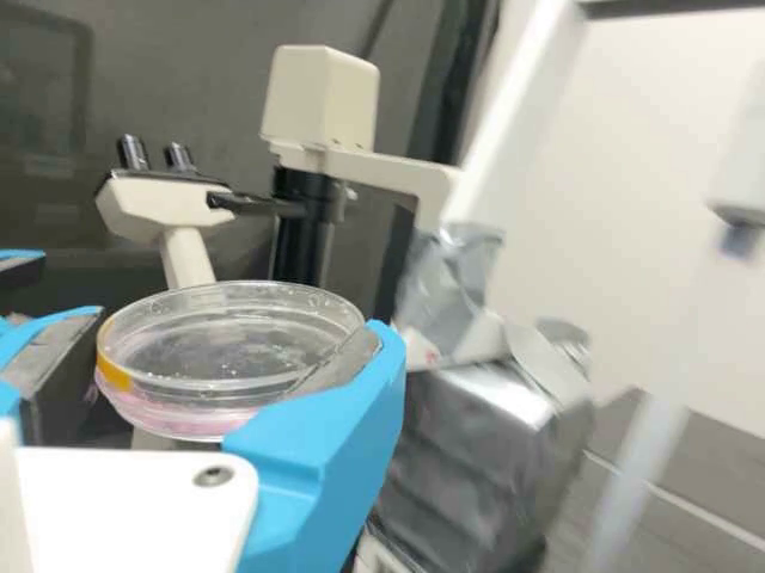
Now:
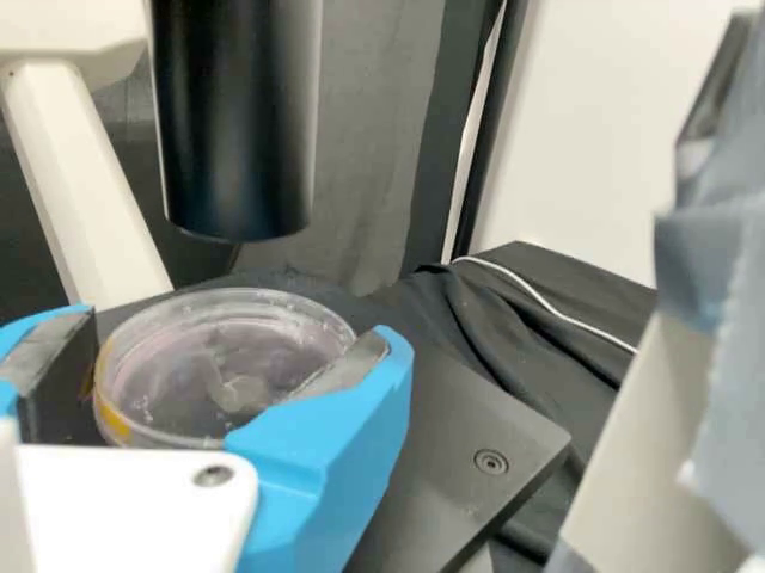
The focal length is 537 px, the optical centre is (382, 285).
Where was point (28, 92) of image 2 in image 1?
[180, 232]
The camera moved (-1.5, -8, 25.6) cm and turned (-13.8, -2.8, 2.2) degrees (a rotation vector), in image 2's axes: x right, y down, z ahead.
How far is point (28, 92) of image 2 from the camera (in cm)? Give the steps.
Match in image 1: (180, 232)
Lens distortion: small
Without the rotation = (180, 232) rotated by (13.8, 2.8, -2.2) degrees = (195, 106)
Parallax in x = 195 - 28 = 167 px
Pixels from centre = 195 - 382 = -187 px
Depth = (focal length * move right - pixels from centre * move ahead) / parallax = (537 * (-1.5) - (-187) * 25.6) / 167 = (-805.5 - (-4787.2)) / 167 = 3981.7 / 167 = 23.8 cm
